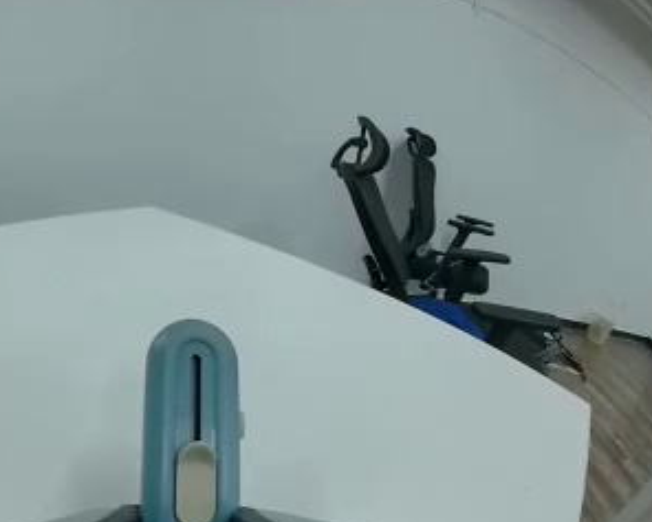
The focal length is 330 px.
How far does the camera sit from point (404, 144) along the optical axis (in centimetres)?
573.9

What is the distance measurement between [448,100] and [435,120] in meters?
0.392

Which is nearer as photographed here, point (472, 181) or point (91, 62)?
point (91, 62)

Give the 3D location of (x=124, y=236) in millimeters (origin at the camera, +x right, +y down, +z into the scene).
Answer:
(-520, -90, 817)

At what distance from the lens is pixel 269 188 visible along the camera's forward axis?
5381 millimetres

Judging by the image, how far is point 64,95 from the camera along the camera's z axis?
13.342 ft

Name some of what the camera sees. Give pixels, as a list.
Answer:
- blue utility knife (192, 468)

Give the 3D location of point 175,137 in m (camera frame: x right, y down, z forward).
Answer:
(-2.040, -1.917, 4.757)

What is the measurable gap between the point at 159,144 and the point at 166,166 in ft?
1.117

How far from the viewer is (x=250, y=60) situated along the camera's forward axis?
188.44 inches

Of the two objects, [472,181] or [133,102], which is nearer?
[133,102]

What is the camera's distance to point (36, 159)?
4.123 m

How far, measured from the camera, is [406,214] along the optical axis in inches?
240.39

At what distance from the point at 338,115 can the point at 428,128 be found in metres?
1.453

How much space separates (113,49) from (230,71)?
1697mm

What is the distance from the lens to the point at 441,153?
594.1 centimetres

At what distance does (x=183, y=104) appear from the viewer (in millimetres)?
4677
